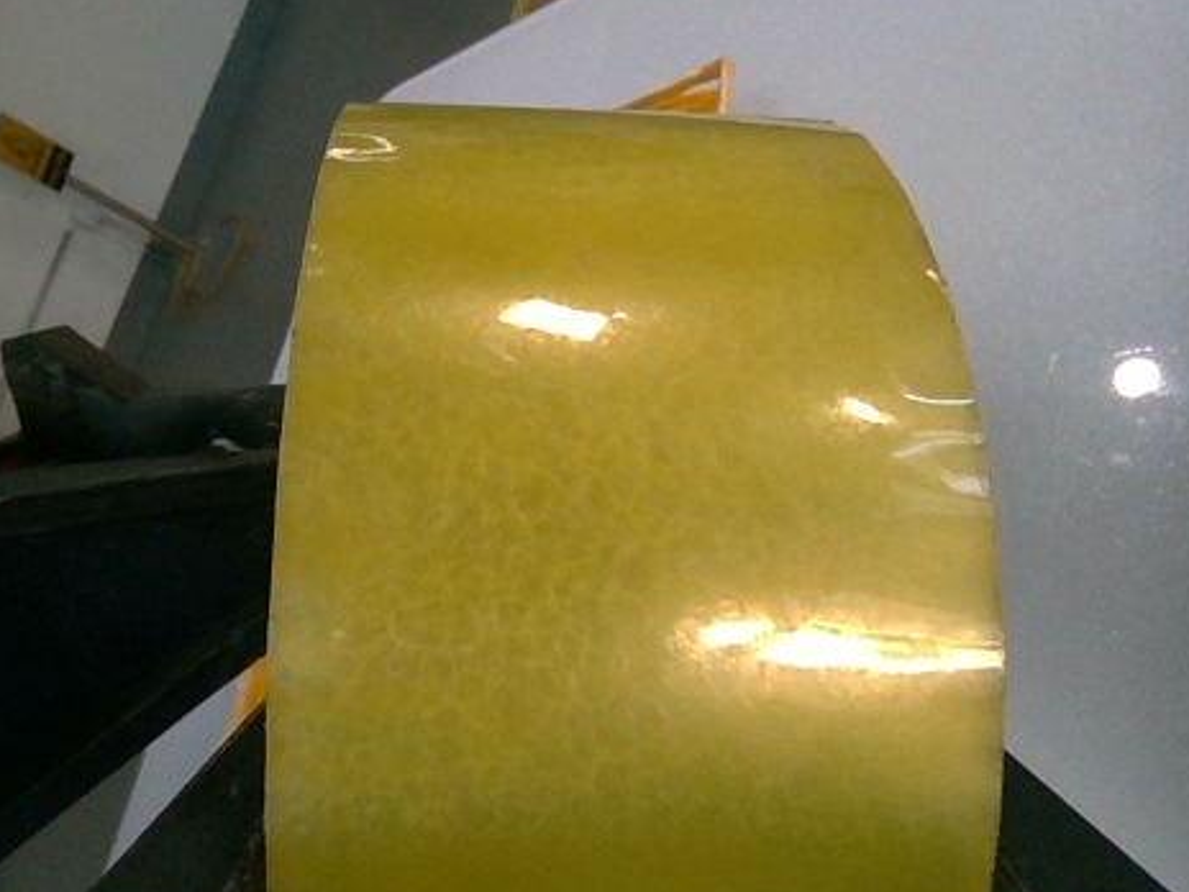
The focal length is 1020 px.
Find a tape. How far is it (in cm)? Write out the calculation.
Location: (639, 680)
Edges: (275, 572), (995, 572)
Span in pixels = 995 - 275 = 720 px
Physical span ~ 4.6 cm
Depth = focal length * physical span / span in pixels = 1020 * 4.6 / 720 = 6.5 cm
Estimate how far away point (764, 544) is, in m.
0.066
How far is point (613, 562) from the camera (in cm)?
6.5
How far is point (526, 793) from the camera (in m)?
0.063
